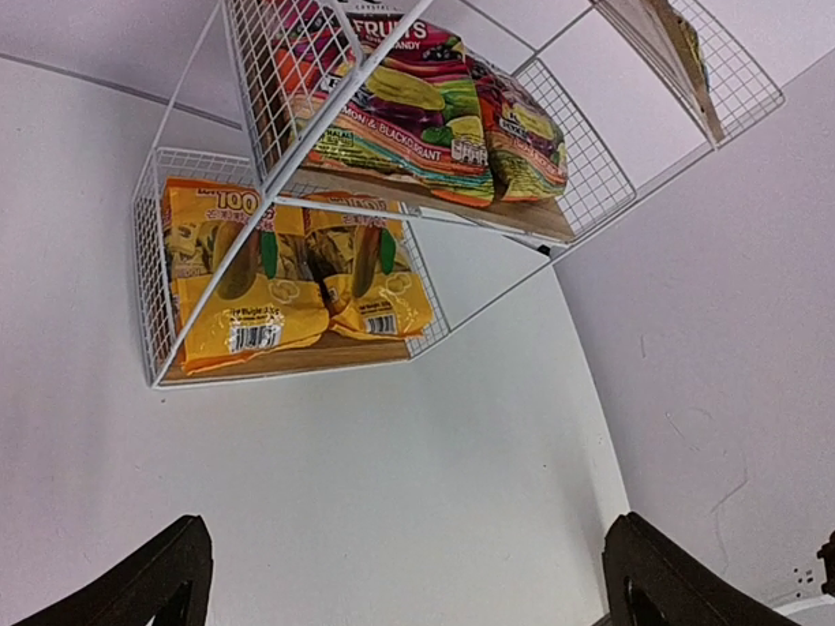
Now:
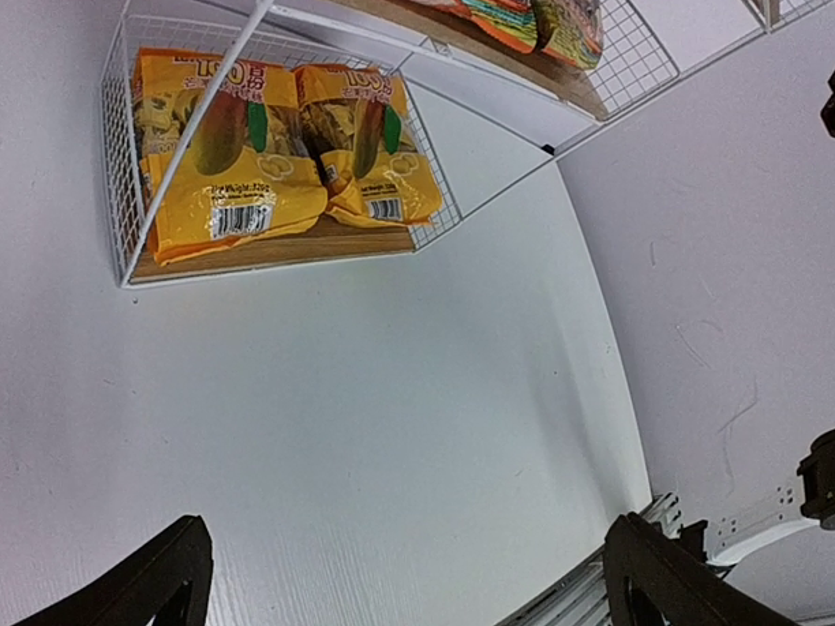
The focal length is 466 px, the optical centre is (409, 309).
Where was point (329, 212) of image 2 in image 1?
[331, 328]
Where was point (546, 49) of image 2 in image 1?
[505, 198]
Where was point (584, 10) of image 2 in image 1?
[544, 151]
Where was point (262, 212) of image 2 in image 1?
[273, 331]
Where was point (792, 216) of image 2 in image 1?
[774, 299]
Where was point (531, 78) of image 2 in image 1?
[495, 221]
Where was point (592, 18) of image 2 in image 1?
[553, 155]
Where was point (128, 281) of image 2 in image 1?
[158, 383]
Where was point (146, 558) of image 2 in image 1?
on the gripper
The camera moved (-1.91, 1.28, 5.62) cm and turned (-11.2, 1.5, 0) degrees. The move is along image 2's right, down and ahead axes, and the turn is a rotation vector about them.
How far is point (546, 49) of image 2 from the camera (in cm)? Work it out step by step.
Match in image 1: (505, 198)
Lens distortion: too large to triangulate
Depth ≈ 21.3 cm
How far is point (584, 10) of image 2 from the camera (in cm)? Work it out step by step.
Match in image 1: (544, 151)
Lens distortion: too large to triangulate
Depth ≈ 24.0 cm
